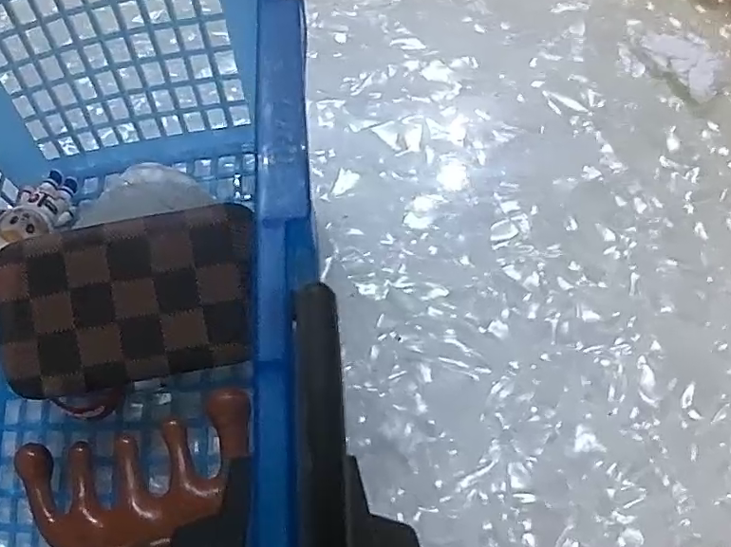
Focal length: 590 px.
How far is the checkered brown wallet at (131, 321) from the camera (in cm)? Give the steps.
True span ~ 5.8 cm
Edge pixels: (112, 223), (144, 381)
Span in the image = sqrt((144 - 112)**2 + (381 - 223)**2) = 161 px
Distance = focal length * true span / span in the image = 590 * 5.8 / 161 = 21.3 cm
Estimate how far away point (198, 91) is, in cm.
25.3
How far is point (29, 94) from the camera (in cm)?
23.2
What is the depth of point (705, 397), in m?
0.20
